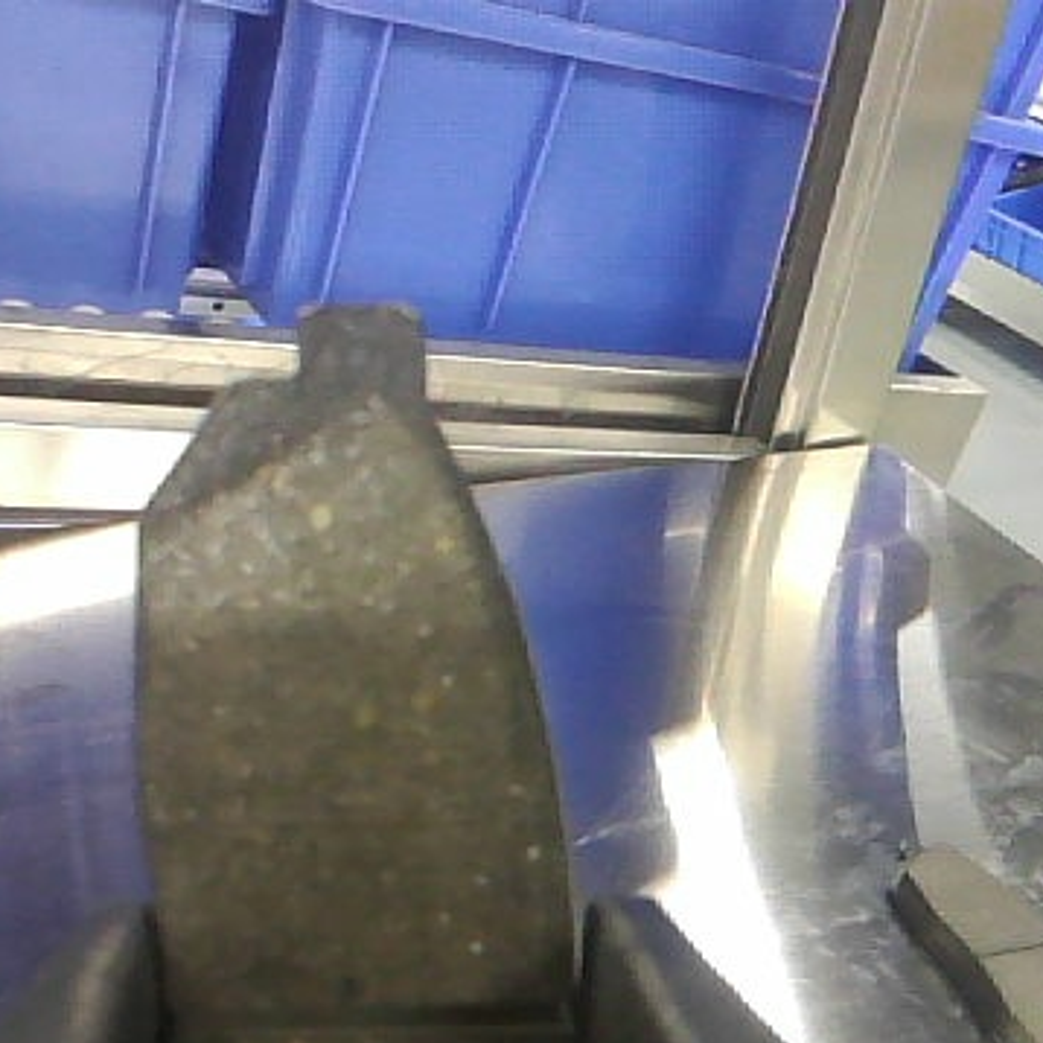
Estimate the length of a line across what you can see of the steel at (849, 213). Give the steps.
Actual size ~ 7.5 cm
Edge pixels: (800, 199), (937, 238)
Size in the image = sqrt((937 - 800)**2 + (238 - 199)**2) = 142 px
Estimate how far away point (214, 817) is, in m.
0.110
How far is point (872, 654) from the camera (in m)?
0.617
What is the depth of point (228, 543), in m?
0.109
